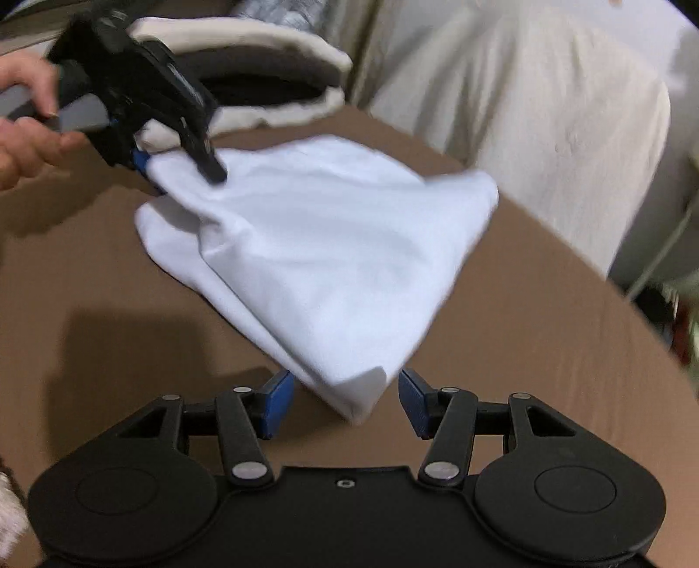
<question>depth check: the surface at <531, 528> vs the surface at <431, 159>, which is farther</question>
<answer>I'd go with the surface at <431, 159>.</answer>
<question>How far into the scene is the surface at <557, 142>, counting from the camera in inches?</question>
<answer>The surface at <557, 142> sits about 23.1 in away.</answer>
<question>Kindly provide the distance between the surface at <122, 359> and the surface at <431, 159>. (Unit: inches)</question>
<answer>It comes to 24.1 in.</answer>
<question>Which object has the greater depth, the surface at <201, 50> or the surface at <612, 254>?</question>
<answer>The surface at <612, 254>, by depth.</answer>
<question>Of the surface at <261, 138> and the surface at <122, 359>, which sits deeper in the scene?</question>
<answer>I'd go with the surface at <261, 138>.</answer>
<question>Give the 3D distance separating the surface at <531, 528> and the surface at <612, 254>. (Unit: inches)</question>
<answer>I get 33.0 in.</answer>
